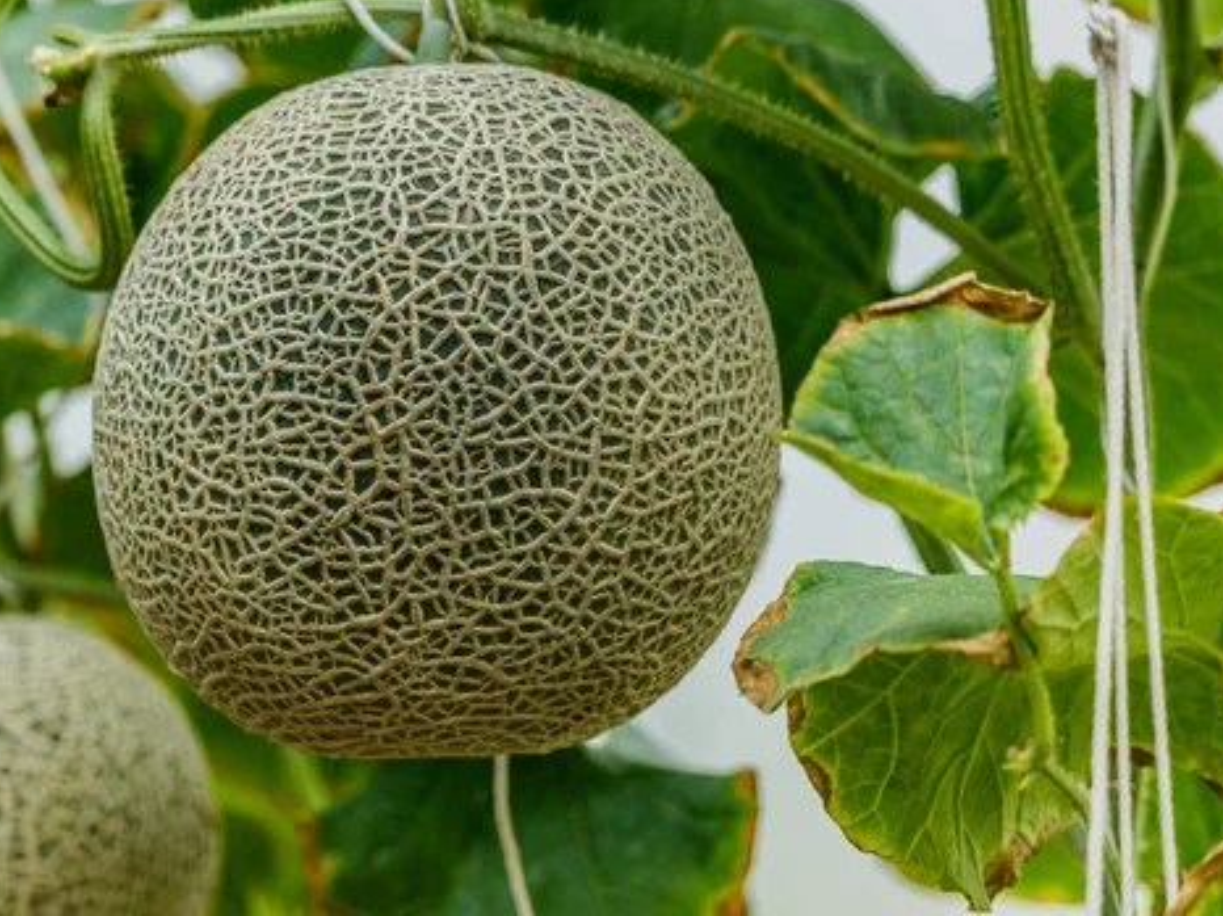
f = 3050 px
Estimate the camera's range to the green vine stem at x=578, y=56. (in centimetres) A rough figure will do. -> 62
